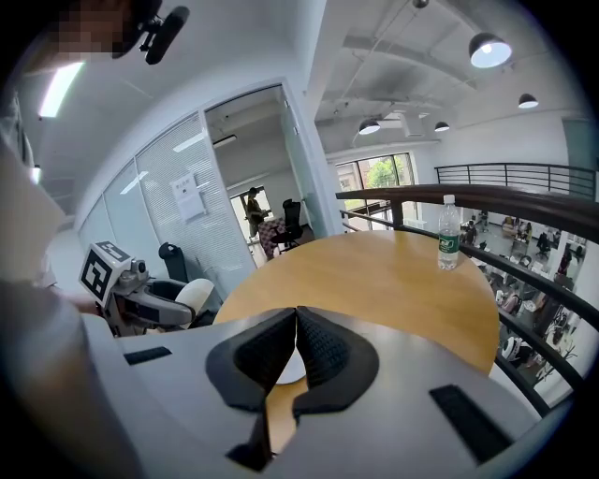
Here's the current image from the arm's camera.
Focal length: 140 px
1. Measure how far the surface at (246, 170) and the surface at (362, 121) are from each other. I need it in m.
4.15
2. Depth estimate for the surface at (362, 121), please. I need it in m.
3.72
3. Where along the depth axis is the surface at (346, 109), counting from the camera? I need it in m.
3.24
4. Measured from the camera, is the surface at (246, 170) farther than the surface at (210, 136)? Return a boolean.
True
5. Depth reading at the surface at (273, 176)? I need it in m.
3.95
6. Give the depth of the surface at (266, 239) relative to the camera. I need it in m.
3.11
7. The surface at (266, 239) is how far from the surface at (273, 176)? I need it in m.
2.03
